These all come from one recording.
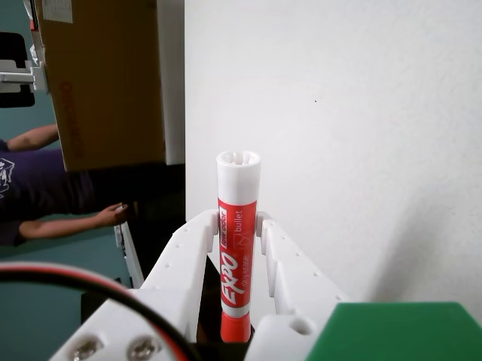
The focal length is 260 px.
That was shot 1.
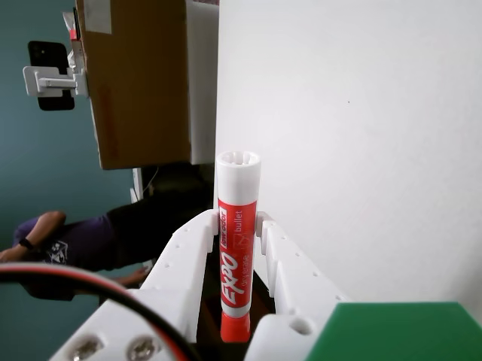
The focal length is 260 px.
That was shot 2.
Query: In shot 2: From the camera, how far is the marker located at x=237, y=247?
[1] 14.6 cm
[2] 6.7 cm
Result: 1
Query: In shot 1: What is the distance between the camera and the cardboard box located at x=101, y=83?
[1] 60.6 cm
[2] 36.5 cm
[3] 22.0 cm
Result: 1
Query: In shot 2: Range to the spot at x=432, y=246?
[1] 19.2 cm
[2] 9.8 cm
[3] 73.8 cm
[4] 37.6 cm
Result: 1
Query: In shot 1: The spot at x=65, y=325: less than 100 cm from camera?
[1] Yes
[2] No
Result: 2
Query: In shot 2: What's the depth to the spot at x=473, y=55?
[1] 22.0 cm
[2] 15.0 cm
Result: 2
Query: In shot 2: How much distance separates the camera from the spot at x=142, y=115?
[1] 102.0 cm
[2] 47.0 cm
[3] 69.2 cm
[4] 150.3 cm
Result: 3
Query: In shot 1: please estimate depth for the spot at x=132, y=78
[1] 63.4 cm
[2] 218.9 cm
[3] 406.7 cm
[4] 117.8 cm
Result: 1
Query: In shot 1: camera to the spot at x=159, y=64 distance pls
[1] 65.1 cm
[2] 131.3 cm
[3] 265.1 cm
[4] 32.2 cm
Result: 1
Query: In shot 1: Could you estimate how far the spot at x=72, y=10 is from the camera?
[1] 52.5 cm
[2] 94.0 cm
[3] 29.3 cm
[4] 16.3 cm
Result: 1
